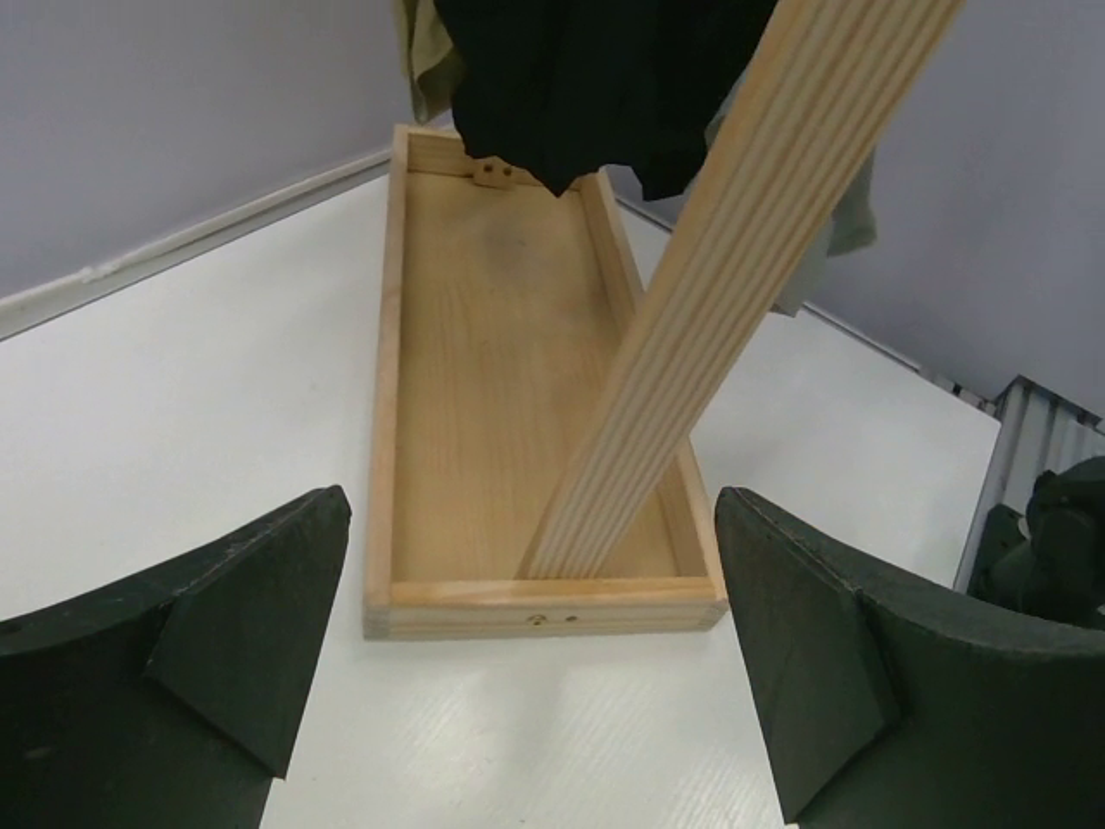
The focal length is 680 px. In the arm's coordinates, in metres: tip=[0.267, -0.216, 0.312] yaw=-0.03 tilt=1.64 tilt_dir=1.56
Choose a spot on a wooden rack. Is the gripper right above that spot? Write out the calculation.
Wooden rack: at (570, 518)
Going straight down, the gripper lands at: (449, 826)
Error right in the picture ≈ 0.045 m
Error up in the picture ≈ 0.124 m
Picture right, in the arm's axes = (cos(yaw), sin(yaw)) = (cos(-0.03), sin(-0.03)) = (1.000, -0.030)
Picture up, in the arm's axes = (-sin(yaw), cos(yaw)) = (0.030, 1.000)
Move = error right × picture right + error up × picture up = 0.045 × (1.000, -0.030) + 0.124 × (0.030, 1.000) = (0.049, 0.123) m
Goal = tip + move = (0.267, -0.216) + (0.049, 0.123) = (0.316, -0.093) m
Length of the move = √(0.049² + 0.123²) = 0.132 m
Lined up (within 0.02 m)? 0.132 ≥ 0.02, so no
